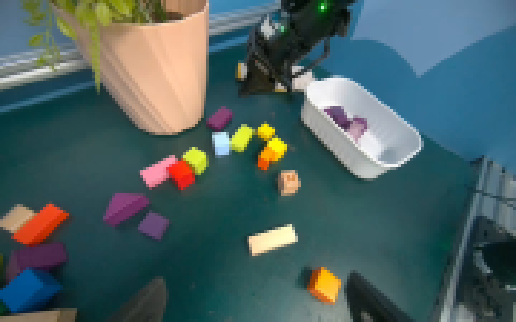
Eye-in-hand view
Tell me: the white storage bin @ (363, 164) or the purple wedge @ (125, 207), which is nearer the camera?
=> the purple wedge
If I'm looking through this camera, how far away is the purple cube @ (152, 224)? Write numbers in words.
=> ten inches
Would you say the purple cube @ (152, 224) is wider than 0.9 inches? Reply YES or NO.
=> YES
